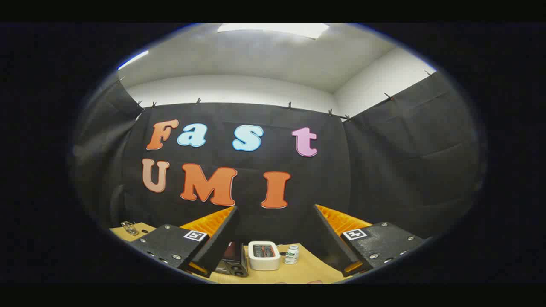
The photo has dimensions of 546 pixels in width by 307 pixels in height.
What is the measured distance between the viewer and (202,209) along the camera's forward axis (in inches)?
27.42

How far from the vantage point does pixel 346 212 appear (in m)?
0.85

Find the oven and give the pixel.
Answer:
[232,260]

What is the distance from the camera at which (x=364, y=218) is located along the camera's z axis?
74.7 centimetres
